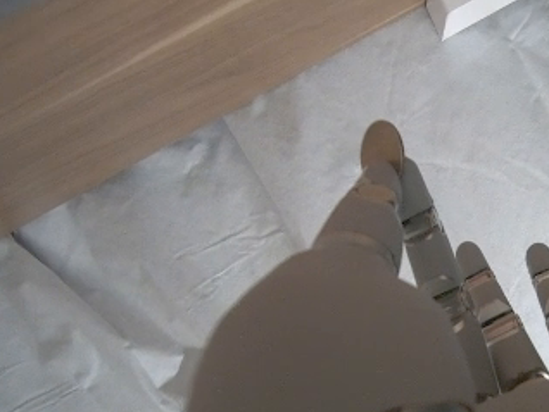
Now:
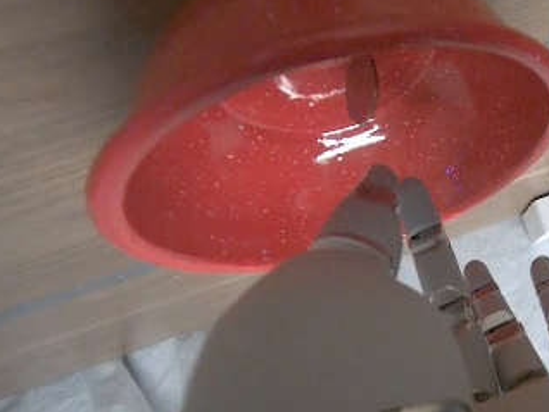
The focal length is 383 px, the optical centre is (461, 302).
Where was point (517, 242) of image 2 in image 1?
[425, 40]
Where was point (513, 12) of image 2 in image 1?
out of view
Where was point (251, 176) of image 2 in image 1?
out of view
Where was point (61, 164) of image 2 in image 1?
out of view
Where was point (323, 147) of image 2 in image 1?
out of view
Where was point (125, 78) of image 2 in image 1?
out of view
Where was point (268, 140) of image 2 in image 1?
out of view
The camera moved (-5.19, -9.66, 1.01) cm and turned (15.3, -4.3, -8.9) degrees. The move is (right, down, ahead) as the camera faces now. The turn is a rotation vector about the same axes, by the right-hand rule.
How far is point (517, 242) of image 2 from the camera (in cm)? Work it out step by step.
Match in image 1: (425, 40)
Lens distortion: small, but non-square pixels can throw off triangulation
Depth by eye: about 58.7 cm
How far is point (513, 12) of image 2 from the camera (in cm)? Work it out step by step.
Match in image 1: out of view, so can't triangulate
Depth by eye: about 16.7 cm
